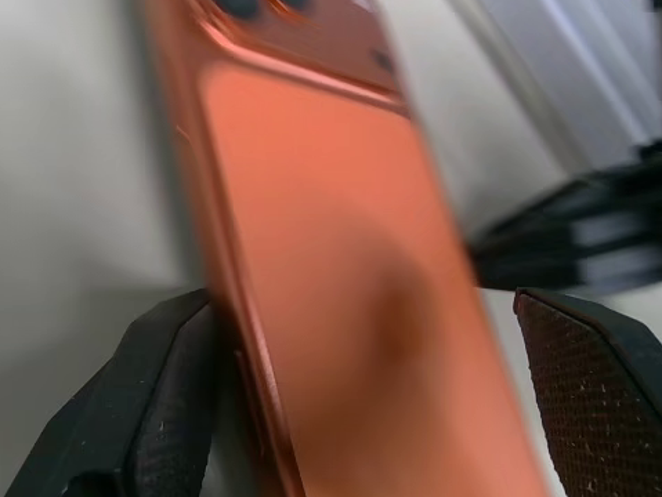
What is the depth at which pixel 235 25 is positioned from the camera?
11.0 cm

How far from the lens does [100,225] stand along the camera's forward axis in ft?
0.29

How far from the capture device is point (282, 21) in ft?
0.39

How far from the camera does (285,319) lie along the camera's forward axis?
92 mm

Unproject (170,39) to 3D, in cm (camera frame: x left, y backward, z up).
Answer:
(3.1, -10.4, 4.0)

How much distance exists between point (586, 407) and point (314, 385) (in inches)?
1.63

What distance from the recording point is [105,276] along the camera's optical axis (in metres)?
0.09

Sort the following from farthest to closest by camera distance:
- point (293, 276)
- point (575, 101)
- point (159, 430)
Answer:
point (575, 101)
point (293, 276)
point (159, 430)

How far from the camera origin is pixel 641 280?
0.476ft

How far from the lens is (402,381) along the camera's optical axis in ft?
0.34

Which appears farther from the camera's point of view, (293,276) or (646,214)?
(646,214)

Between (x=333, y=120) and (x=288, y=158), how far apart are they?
0.02m

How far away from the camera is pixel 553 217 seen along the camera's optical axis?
143 millimetres

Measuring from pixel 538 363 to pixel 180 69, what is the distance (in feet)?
0.28

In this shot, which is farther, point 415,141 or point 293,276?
point 415,141

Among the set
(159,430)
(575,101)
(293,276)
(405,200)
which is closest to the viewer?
(159,430)

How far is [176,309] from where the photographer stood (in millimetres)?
86

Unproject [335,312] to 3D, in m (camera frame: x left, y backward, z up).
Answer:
(-0.001, -0.100, -0.012)

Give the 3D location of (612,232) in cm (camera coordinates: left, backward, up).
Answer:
(-7.3, -14.1, 0.4)

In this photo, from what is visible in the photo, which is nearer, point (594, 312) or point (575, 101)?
point (594, 312)

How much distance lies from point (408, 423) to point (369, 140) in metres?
0.06

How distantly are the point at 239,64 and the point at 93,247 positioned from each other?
4.7 cm

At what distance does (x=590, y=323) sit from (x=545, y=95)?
16.7 centimetres
